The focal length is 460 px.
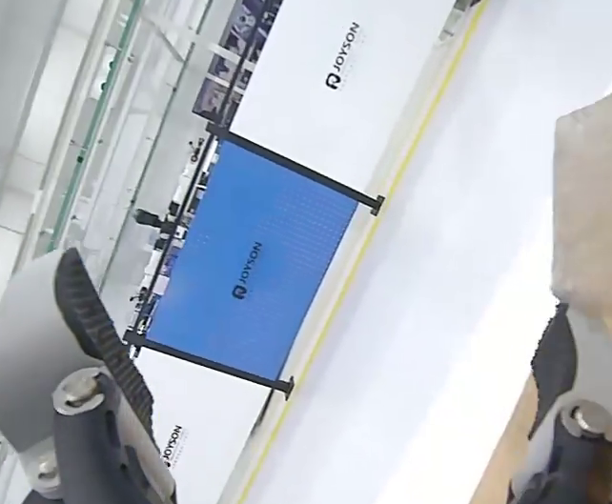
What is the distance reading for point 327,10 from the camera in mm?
2682

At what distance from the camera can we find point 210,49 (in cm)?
681.0

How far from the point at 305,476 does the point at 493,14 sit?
271.0 cm

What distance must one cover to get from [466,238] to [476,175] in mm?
321

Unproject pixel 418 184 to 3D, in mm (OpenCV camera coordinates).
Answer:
(624, -373, 2515)

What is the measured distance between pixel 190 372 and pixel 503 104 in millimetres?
2441

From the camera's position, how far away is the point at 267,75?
2.715 metres

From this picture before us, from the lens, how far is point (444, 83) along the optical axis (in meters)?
2.731

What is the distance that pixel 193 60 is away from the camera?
6803 millimetres

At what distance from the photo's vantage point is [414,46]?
279.7cm

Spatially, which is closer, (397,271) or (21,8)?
(397,271)

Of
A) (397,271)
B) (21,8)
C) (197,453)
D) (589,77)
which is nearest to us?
(589,77)

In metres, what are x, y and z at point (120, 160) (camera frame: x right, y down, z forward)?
(-2.833, -1.397, 7.112)

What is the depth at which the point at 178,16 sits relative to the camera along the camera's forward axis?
716.6cm

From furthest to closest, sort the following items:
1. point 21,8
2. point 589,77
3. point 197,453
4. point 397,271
point 21,8 → point 197,453 → point 397,271 → point 589,77

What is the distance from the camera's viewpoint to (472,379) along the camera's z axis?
151.5 cm

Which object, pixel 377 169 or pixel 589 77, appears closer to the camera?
pixel 589 77

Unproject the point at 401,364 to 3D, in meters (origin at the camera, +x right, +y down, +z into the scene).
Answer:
(0.413, 0.485, 1.941)

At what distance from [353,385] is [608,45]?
5.838ft

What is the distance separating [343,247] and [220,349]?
1073mm

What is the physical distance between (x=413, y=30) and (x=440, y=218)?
1.354m

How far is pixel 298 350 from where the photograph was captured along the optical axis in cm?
316.9
